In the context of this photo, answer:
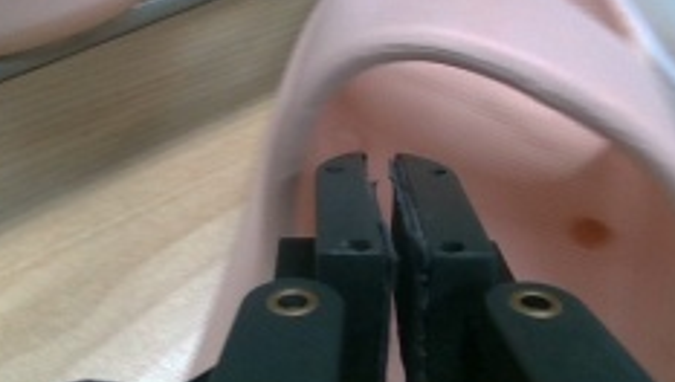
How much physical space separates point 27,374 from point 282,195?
7.3 cm

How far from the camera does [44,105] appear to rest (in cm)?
17.6

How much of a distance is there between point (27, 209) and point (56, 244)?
0.51 inches

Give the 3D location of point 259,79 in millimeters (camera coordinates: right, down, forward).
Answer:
(-24, -34, 194)

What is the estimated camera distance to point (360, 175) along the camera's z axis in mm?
109

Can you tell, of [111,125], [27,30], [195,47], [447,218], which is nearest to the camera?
[447,218]

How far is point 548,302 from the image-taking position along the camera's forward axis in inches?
3.02

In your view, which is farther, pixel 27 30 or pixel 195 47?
pixel 195 47

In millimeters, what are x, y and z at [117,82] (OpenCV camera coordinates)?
(-64, -32, 184)

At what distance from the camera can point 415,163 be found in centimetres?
11.4

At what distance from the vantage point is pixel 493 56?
97 millimetres

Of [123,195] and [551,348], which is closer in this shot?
[551,348]

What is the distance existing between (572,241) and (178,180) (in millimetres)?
104

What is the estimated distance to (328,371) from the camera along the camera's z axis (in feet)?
0.209

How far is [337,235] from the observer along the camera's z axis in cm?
8.7

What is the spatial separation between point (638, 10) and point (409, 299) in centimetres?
15.2

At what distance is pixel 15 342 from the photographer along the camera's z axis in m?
0.139

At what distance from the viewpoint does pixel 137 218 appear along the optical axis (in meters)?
0.161

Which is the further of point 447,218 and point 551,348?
point 447,218

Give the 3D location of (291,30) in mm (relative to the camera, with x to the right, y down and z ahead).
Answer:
(-15, -52, 207)

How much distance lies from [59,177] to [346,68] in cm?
9.8

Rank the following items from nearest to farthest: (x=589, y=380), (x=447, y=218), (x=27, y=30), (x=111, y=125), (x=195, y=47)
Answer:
1. (x=589, y=380)
2. (x=447, y=218)
3. (x=27, y=30)
4. (x=111, y=125)
5. (x=195, y=47)
